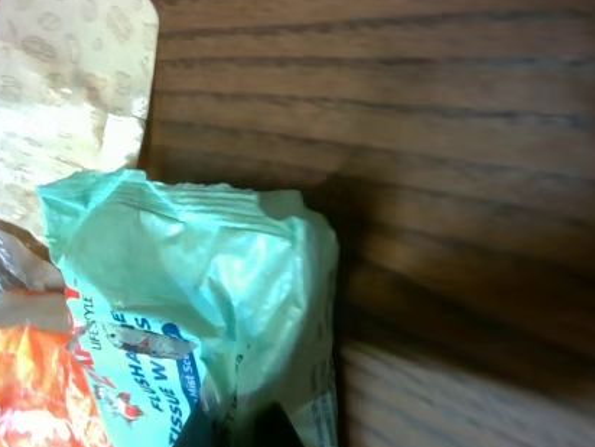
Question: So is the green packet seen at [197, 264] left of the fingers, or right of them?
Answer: Going by the photo, left.

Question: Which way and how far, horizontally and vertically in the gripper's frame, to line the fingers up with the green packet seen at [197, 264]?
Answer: The gripper should go 1.0 centimeters left and 3.4 centimeters up.

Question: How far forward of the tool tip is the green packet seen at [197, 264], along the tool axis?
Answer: About 0.5 centimeters along the axis.

